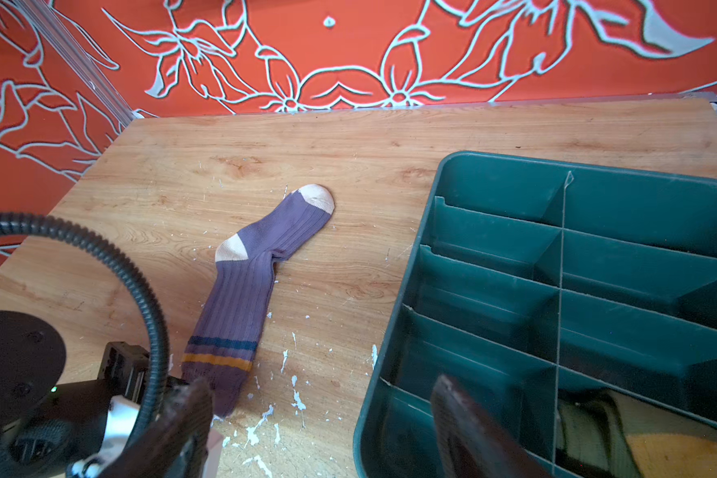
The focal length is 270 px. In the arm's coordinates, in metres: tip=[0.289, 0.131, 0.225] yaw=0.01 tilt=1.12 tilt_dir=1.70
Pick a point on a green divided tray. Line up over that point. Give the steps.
Green divided tray: at (547, 311)
Going straight down, the gripper lands at: (364, 422)
Offset right in the picture ≈ 0.162 m
Offset up in the picture ≈ 0.073 m
Picture right, in the arm's axes = (cos(yaw), sin(yaw)) = (cos(0.01), sin(0.01)) = (1.000, 0.010)
Picture up, in the arm's axes = (-sin(yaw), cos(yaw)) = (-0.010, 1.000)
Move = offset right × picture right + offset up × picture up = 0.162 × (1.000, 0.010) + 0.073 × (-0.010, 1.000) = (0.161, 0.075) m
New position = tip + move = (0.289, 0.131) + (0.161, 0.075) = (0.450, 0.206) m
Length of the move = √(0.161² + 0.075²) = 0.178 m
Lined up before the move (within 0.02 m)? 0.178 ≥ 0.02, so no
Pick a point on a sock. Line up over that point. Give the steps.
Sock: at (228, 330)
Going straight down, the gripper lands at: (364, 422)
Offset right in the picture ≈ -0.168 m
Offset up in the picture ≈ 0.102 m
Picture right, in the arm's axes = (cos(yaw), sin(yaw)) = (cos(0.01), sin(0.01)) = (1.000, 0.010)
Picture up, in the arm's axes = (-sin(yaw), cos(yaw)) = (-0.010, 1.000)
Move = offset right × picture right + offset up × picture up = -0.168 × (1.000, 0.010) + 0.102 × (-0.010, 1.000) = (-0.169, 0.100) m
New position = tip + move = (0.289, 0.131) + (-0.169, 0.100) = (0.120, 0.231) m
Length of the move = √((-0.169)² + 0.100²) = 0.196 m
Lined up before the move (within 0.02 m)? 0.196 ≥ 0.02, so no
